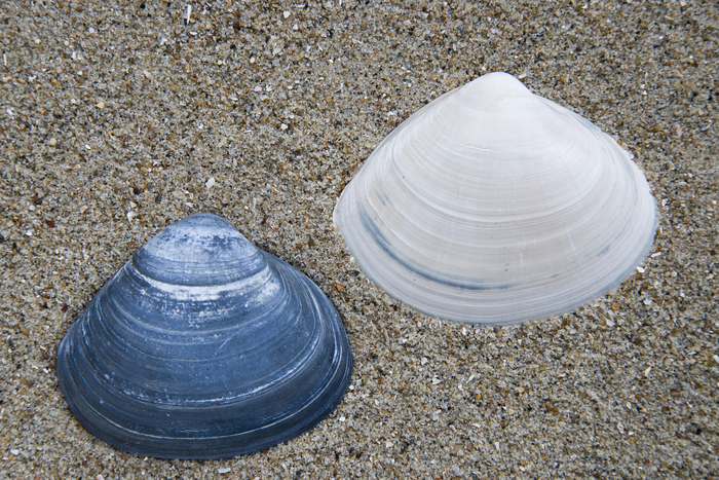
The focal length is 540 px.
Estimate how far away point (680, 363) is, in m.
0.070
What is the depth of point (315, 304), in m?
0.069
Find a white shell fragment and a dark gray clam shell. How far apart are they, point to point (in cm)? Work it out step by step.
White shell fragment: at (497, 209), depth ≈ 6.5 cm
Dark gray clam shell: at (204, 349), depth ≈ 6.3 cm
Gap across the image ≈ 3.9 cm
Depth gap = 6.5 − 6.3 = 0.2 cm
Distance = √(gap across the image² + depth gap²) = √(3.9² + 0.2²) = 3.9 cm
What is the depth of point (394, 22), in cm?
7.5
